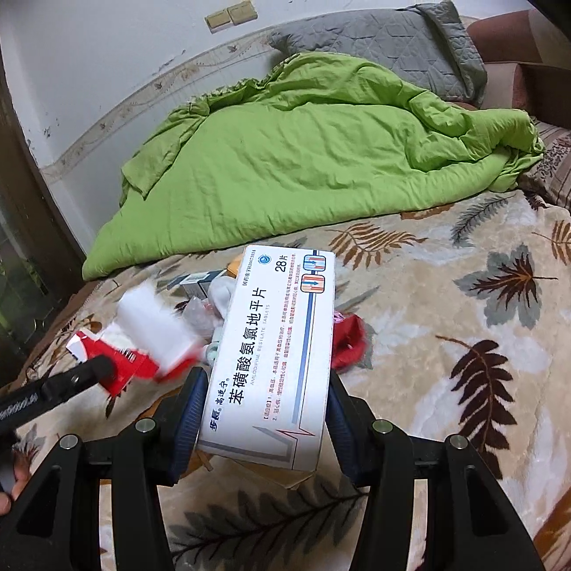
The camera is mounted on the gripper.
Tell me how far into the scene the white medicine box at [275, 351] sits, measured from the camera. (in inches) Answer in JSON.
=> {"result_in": 4.3}
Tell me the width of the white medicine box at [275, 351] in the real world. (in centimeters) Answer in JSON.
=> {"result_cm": 4.7}
